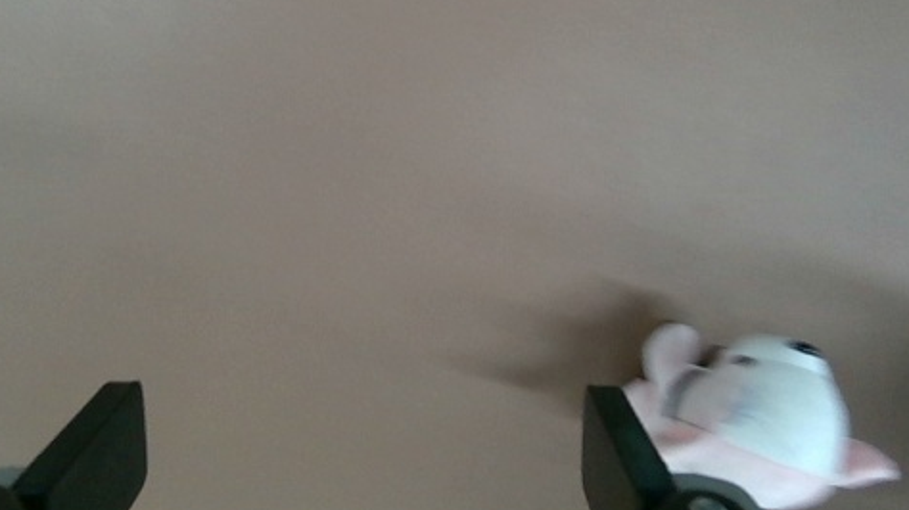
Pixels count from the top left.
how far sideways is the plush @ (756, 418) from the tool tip Right 22.4 cm
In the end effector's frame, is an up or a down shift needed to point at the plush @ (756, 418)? Down
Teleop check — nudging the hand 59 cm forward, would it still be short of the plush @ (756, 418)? Nope
